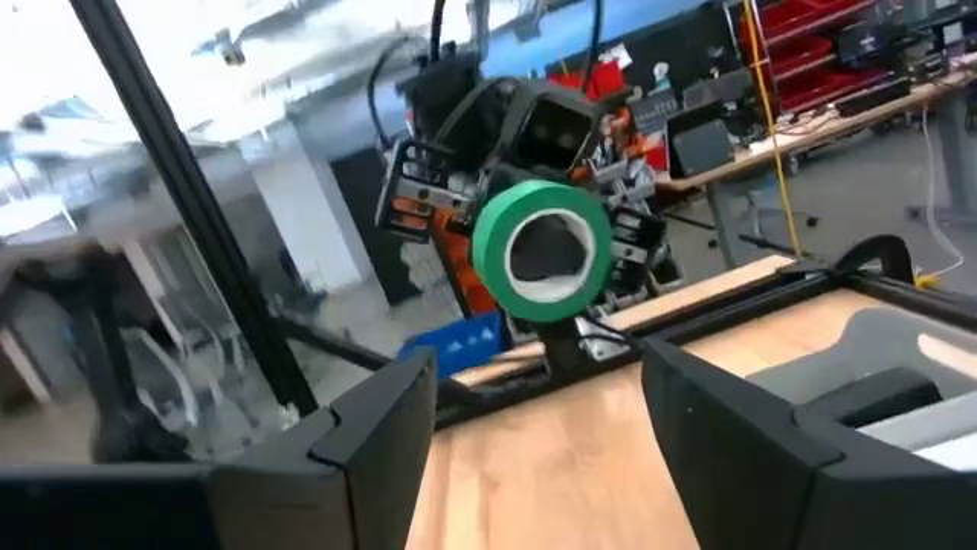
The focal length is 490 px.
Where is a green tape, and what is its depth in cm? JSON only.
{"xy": [544, 303], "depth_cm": 22.2}
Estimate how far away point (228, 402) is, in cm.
347.5
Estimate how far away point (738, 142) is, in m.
2.289
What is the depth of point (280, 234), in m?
4.278
